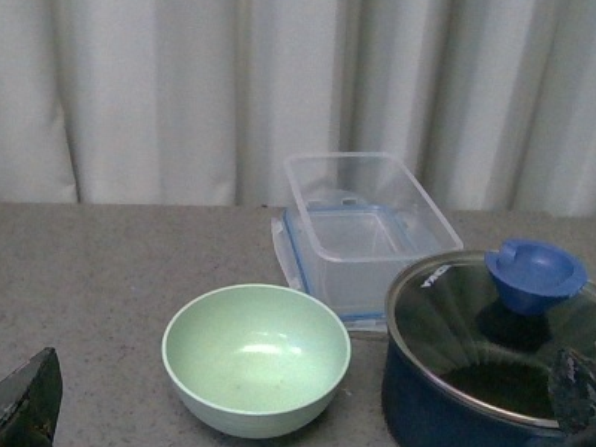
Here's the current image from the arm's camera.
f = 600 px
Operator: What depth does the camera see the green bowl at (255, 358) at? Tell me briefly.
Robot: About 47.3 cm.
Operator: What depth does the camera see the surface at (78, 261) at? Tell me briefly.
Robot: About 59.3 cm.
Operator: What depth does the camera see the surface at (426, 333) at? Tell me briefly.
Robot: About 39.2 cm.
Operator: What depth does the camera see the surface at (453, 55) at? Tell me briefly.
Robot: About 68.5 cm.
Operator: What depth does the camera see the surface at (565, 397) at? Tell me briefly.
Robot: About 10.1 cm.
